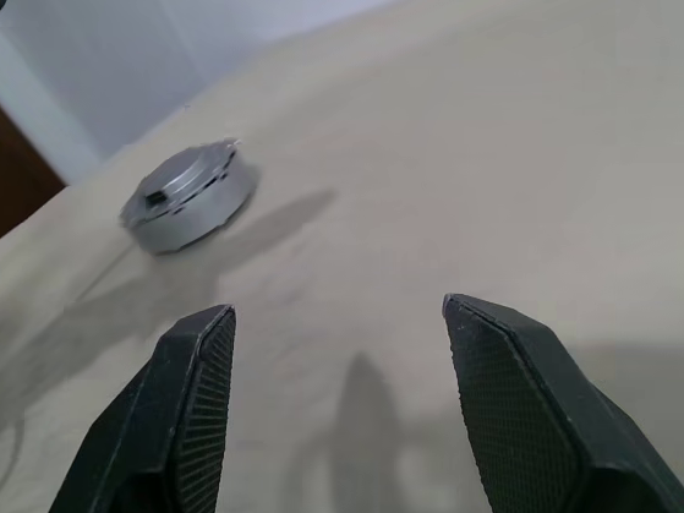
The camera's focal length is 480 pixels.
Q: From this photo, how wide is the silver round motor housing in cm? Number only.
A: 9.1
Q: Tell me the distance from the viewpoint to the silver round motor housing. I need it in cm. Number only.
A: 30.1
